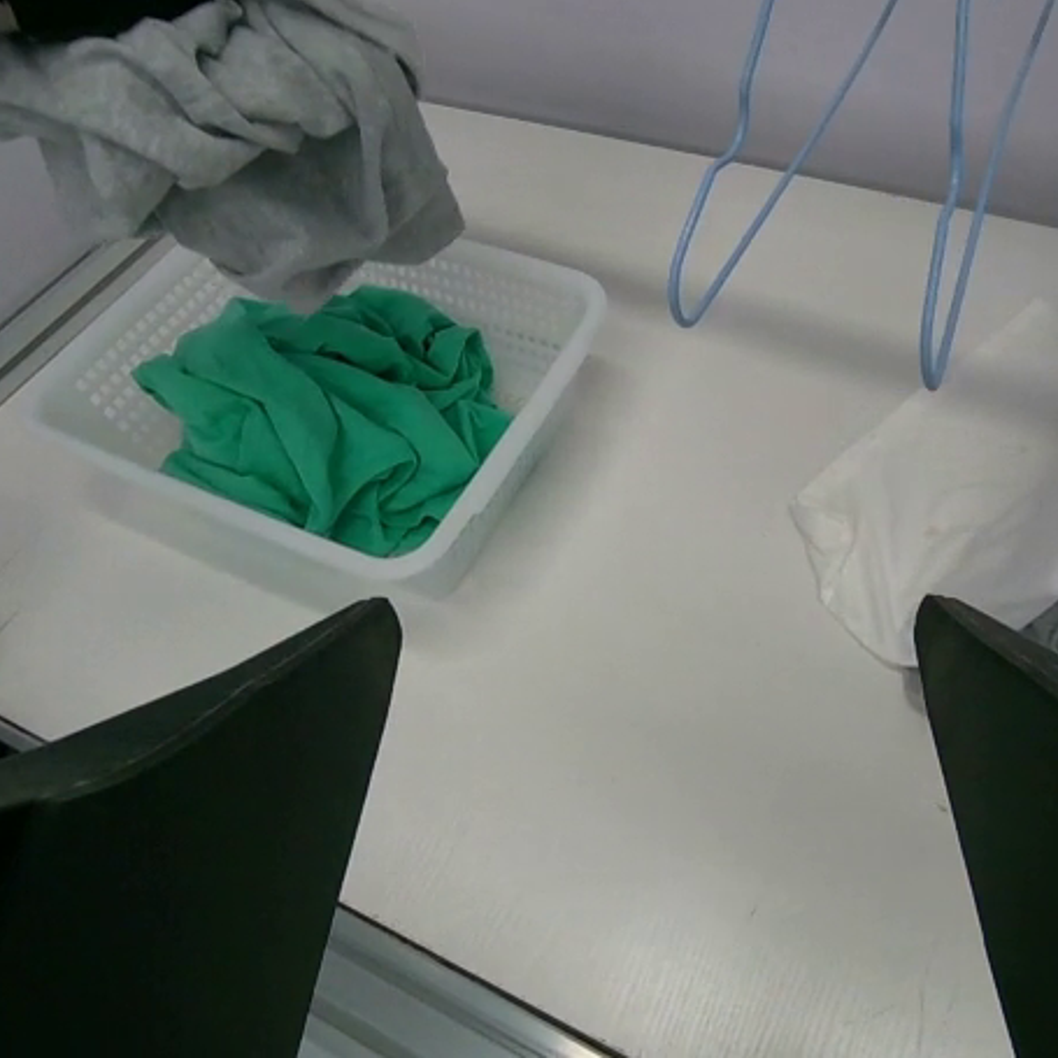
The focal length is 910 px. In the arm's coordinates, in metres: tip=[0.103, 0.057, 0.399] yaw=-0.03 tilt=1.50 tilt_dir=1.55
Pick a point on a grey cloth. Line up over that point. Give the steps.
Grey cloth: pixel (252, 129)
Spot straight below the gripper: (719, 984)
Offset right in the image ≈ -0.169 m
Offset up in the image ≈ 0.264 m
Image right, in the arm's axes = (cos(yaw), sin(yaw)) = (cos(-0.03), sin(-0.03)) = (1.000, -0.030)
Image up, in the arm's axes = (-sin(yaw), cos(yaw)) = (0.030, 1.000)
Move = offset right × image right + offset up × image up = -0.169 × (1.000, -0.030) + 0.264 × (0.030, 1.000) = (-0.161, 0.269) m
Target = tip + move = (0.103, 0.057) + (-0.161, 0.269) = (-0.058, 0.326) m
Length of the move = √((-0.161)² + 0.269²) = 0.313 m
Lined up before the move (within 0.02 m)? 0.313 ≥ 0.02, so no
